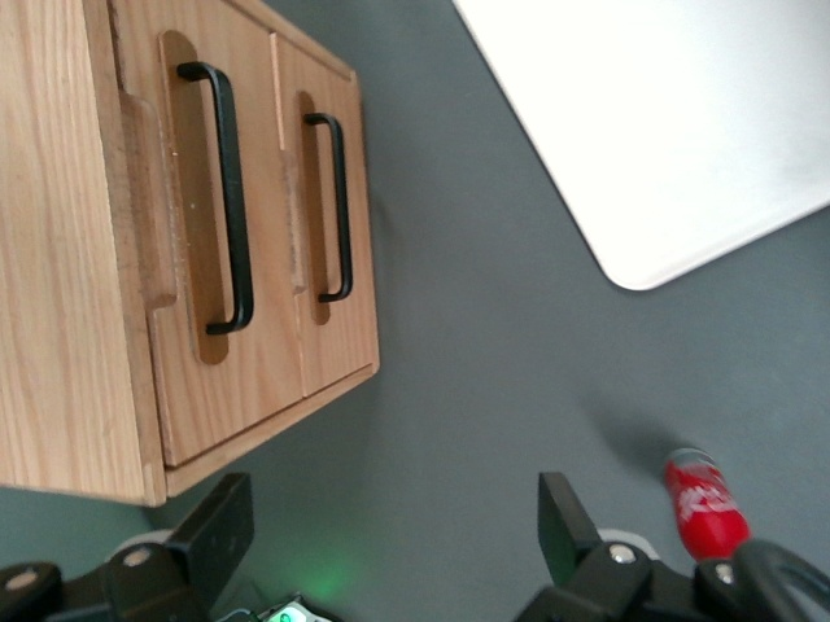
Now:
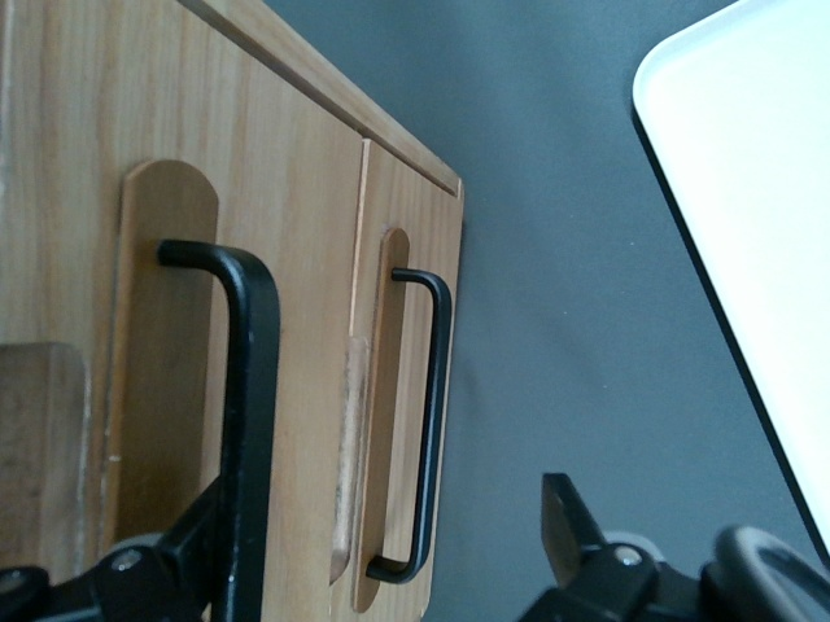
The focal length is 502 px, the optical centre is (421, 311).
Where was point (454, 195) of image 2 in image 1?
[347, 80]
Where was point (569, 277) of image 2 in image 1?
[434, 125]
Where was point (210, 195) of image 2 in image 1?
[193, 49]
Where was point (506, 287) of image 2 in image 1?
[395, 140]
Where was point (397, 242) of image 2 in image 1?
[305, 100]
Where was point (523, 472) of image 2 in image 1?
[425, 264]
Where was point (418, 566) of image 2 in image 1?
[346, 290]
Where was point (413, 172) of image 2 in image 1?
[310, 58]
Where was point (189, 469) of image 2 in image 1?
[205, 176]
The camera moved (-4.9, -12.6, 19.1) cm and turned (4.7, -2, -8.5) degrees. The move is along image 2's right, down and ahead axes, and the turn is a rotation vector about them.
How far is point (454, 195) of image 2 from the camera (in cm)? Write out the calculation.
In image 1: (347, 80)
Lens distortion: small
Corrected for the turn = (347, 80) rotated by (-4.7, 2, 8.5) degrees = (398, 122)
Disparity in y = 122 − 195 = -73 px
Pixels from centre = 122 − 311 = -189 px
Depth = (focal length × move down − pixels from centre × move ahead) / disparity = (502 × (-12.6) − (-189) × 19.1) / (-73) = (-6325.2 − (-3609.9)) / (-73) = -2715.3 / (-73) = 37.2 cm
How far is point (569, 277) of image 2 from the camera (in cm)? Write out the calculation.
In image 1: (434, 125)
Lens distortion: small
Corrected for the turn = (434, 125) rotated by (-4.7, 2, 8.5) degrees = (475, 175)
Disparity in y = 175 − 277 = -102 px
Pixels from centre = 175 − 311 = -136 px
Depth = (focal length × move down − pixels from centre × move ahead) / disparity = (502 × (-12.6) − (-136) × 19.1) / (-102) = (-6325.2 − (-2597.6)) / (-102) = -3727.6 / (-102) = 36.5 cm
